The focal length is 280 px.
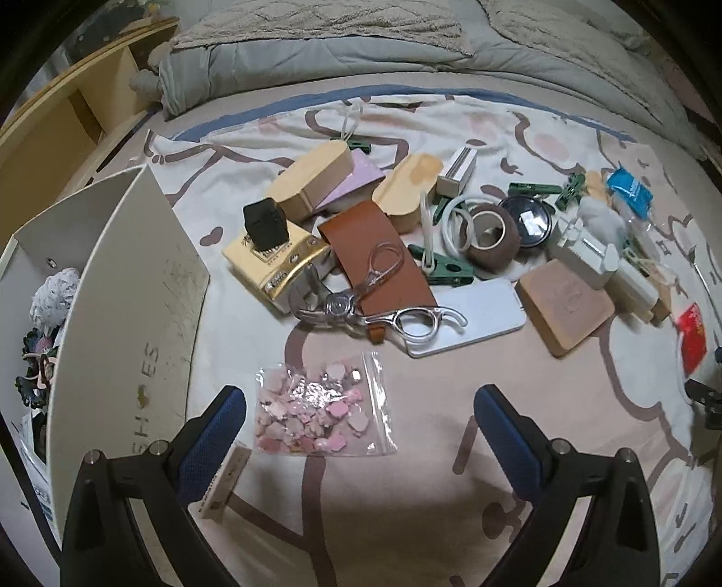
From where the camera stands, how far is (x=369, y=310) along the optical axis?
6.64 inches

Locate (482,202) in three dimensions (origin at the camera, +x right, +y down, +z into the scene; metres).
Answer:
(0.106, -0.092, 0.209)

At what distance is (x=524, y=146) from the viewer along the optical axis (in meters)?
0.246

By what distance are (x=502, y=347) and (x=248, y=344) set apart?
166 mm

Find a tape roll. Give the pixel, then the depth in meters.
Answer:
[492,235], 0.170 meters

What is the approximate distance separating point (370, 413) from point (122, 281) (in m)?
0.152

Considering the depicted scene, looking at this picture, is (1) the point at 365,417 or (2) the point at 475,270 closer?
(1) the point at 365,417

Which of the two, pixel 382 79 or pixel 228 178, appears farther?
pixel 382 79

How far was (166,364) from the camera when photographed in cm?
14.0

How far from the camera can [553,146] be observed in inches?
9.47

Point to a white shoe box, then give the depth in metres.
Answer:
(136, 289), 0.112 metres

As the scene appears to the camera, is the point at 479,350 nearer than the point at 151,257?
No

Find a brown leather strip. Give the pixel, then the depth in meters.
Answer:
(377, 258), 0.180 meters

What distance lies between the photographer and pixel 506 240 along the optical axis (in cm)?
16.0

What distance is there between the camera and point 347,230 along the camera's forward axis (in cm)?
18.9

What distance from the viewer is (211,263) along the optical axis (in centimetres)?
21.3

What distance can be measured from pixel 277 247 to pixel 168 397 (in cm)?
12.3

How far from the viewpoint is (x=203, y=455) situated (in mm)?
70

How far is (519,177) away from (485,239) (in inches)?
4.93

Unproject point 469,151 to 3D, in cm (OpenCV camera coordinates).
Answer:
(10.4, -14.8, 21.4)
